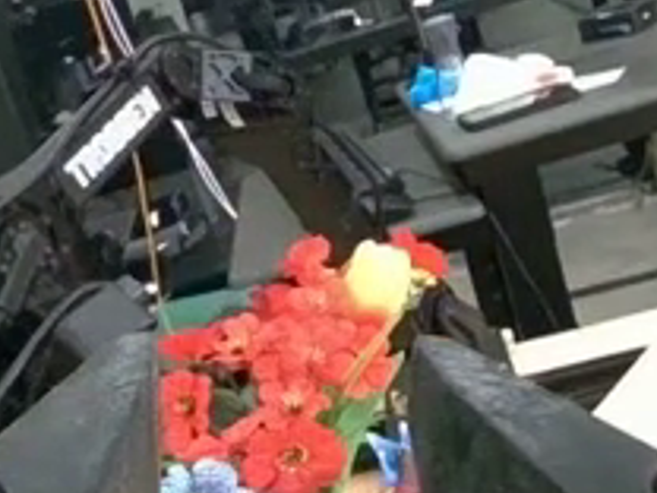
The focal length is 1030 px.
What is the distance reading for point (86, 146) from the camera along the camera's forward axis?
2.109ft

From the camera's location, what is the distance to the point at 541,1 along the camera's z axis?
3.010 meters

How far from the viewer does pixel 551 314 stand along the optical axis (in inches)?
54.58

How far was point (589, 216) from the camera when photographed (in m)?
3.637

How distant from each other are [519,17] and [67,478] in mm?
3068

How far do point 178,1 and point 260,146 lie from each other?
295.0 centimetres

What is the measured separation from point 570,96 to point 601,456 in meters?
1.399

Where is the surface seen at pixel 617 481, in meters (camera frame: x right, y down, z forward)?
(0.020, 0.016, 0.075)

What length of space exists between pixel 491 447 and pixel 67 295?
0.528 meters

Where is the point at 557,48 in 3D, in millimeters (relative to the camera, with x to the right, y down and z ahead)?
(375, -331, 1742)

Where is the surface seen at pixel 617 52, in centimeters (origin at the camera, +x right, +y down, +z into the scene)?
(42.7, -29.3, 157.8)

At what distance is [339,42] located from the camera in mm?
3630

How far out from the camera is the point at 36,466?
7.3 centimetres

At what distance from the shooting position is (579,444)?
82 mm

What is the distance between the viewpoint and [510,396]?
91mm

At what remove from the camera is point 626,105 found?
132.0 cm

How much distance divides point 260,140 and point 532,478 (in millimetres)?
702
